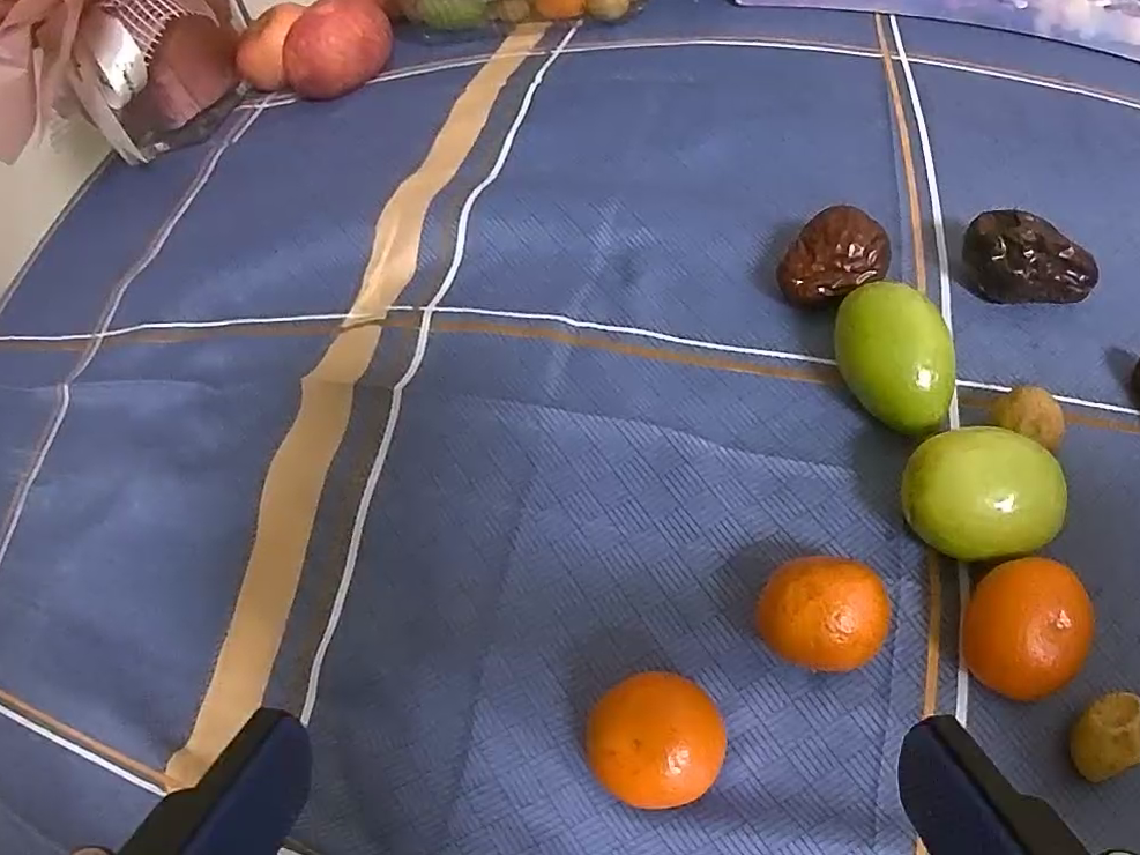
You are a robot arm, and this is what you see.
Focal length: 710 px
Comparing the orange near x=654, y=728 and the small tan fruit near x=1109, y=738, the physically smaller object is the small tan fruit.
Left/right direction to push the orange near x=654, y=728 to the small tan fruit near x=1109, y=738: right.
